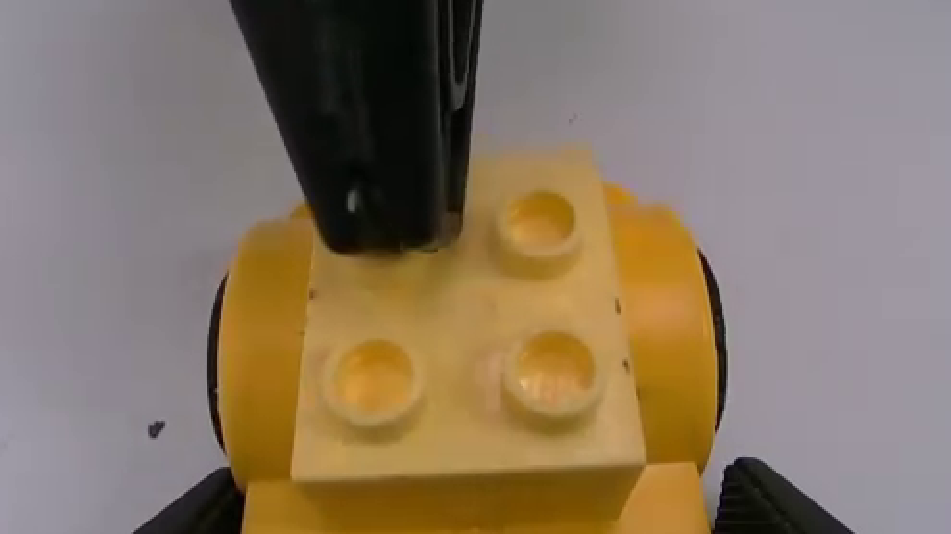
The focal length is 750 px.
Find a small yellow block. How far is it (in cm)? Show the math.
Position in the image: (471, 360)
Endpoints: (309, 317), (622, 315)
Span in the image = sqrt((622 - 309)**2 + (317 - 315)**2) = 313 px
True span ~ 3.0 cm
Depth = focal length * true span / span in the image = 750 * 3.0 / 313 = 7.2 cm
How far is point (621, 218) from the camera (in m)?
0.090
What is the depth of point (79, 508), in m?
0.102
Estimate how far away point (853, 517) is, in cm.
10.2
